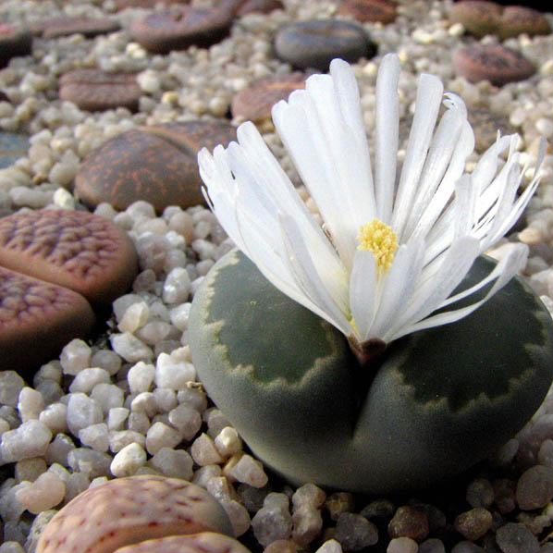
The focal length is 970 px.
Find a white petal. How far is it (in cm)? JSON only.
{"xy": [386, 135], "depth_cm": 8.3}
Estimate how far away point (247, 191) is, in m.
0.074
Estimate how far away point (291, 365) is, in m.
0.076
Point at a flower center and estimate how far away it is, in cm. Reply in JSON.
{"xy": [378, 242], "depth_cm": 7.8}
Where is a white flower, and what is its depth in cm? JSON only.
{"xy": [370, 207], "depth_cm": 8.2}
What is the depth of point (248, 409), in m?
0.078
